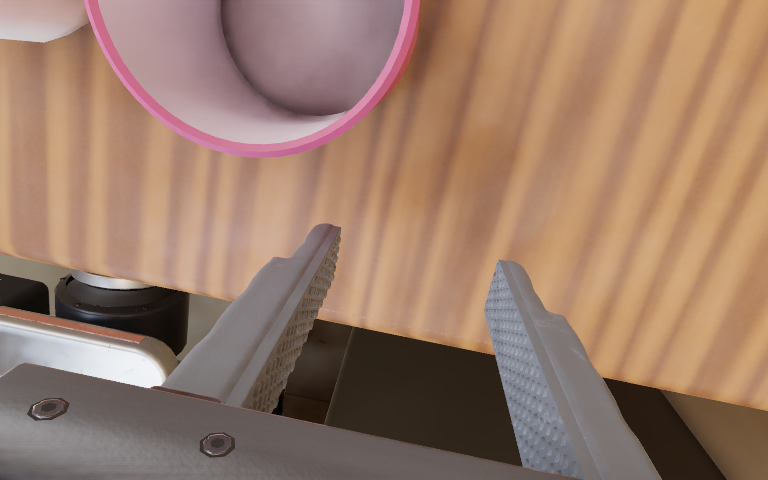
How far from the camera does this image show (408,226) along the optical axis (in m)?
0.245

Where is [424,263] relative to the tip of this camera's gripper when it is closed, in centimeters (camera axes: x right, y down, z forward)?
(0.8, 0.0, 4.3)

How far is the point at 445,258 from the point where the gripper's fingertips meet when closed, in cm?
4.5

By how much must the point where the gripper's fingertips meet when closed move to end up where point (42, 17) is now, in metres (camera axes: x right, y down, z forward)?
(-0.138, -0.094, -0.026)

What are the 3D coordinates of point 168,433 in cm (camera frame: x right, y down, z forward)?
(-3.0, 2.7, 6.9)

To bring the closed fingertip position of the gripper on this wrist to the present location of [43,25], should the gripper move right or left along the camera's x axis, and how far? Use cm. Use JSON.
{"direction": "left", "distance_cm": 14.1}

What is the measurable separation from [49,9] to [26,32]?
14 millimetres

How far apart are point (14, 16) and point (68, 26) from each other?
2.9 centimetres

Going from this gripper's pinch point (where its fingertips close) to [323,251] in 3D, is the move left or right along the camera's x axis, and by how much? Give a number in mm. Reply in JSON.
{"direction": "left", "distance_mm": 34}

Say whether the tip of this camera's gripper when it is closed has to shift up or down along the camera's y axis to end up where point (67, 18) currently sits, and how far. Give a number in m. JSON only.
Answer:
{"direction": "up", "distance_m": 0.098}

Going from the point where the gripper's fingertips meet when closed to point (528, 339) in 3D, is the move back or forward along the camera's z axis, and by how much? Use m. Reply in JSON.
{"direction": "back", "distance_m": 0.065}

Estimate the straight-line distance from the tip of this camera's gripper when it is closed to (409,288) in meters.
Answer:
0.049

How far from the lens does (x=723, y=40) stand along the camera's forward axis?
0.683ft

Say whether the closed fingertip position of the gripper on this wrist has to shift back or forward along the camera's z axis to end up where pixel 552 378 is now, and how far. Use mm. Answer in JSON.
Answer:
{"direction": "back", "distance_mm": 85}

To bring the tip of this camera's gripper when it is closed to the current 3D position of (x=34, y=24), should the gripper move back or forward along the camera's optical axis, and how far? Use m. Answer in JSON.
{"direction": "back", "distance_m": 0.025}

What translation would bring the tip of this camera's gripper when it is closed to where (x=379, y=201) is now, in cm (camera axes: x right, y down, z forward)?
(-1.5, -3.1, 3.5)

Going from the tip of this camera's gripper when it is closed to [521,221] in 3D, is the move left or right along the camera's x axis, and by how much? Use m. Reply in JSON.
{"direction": "right", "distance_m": 0.054}

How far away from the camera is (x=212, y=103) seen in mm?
175

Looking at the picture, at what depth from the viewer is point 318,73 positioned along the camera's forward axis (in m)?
0.220
